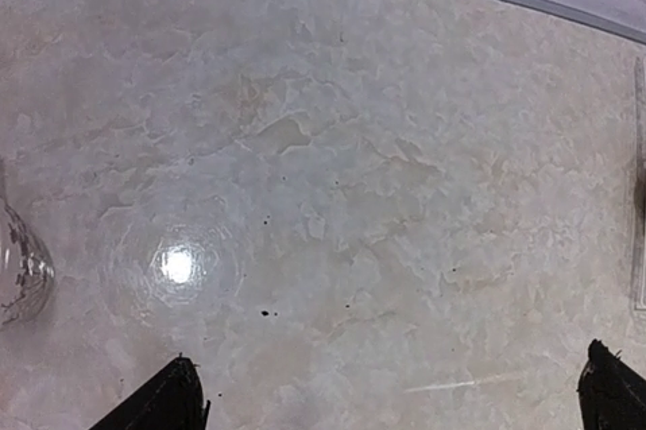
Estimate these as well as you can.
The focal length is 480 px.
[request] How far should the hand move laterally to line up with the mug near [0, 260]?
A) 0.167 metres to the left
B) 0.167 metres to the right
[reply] A
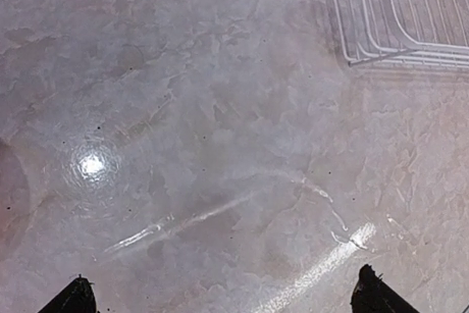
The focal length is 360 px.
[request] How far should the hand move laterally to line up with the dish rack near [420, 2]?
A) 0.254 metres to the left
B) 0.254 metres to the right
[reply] B
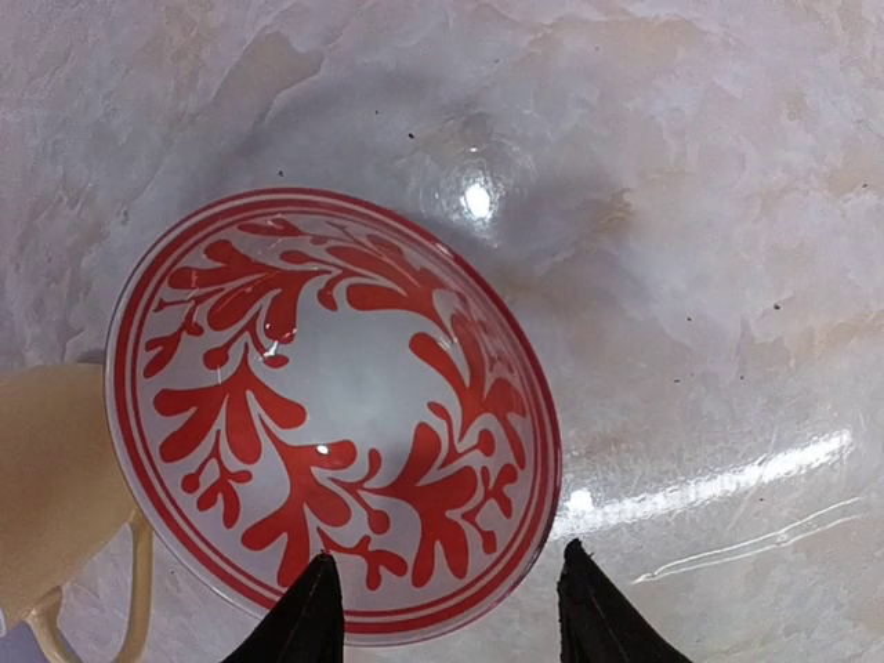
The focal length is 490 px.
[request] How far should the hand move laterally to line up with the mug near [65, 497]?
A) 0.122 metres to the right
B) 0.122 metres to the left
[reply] B
